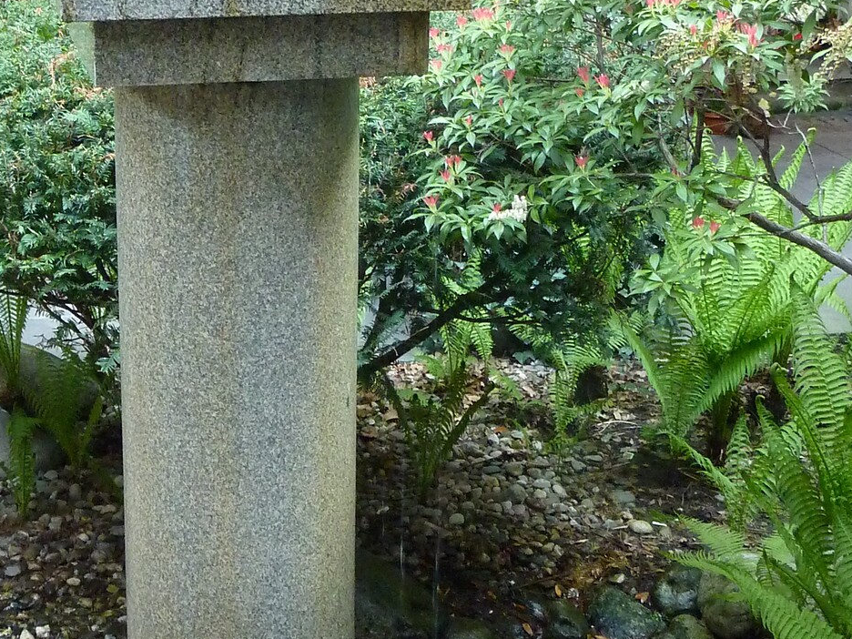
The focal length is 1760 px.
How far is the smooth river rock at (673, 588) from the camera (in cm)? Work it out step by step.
Edges: (676, 567), (675, 615)
Physical size: about 8.4 cm
Size in pixels = sqrt((676 - 675)^2 + (615 - 567)^2) = 48 px
Depth = focal length * physical size / size in pixels = 1760 * 8.4 / 48 = 308.0 cm
